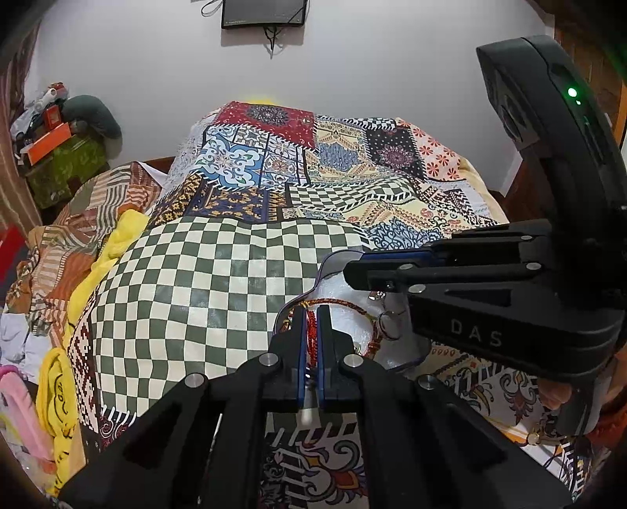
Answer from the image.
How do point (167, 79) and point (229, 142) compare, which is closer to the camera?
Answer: point (229, 142)
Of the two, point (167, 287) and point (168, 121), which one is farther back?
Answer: point (168, 121)
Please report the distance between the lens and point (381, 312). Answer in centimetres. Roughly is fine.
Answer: 16
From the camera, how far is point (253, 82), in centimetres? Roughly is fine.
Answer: 100
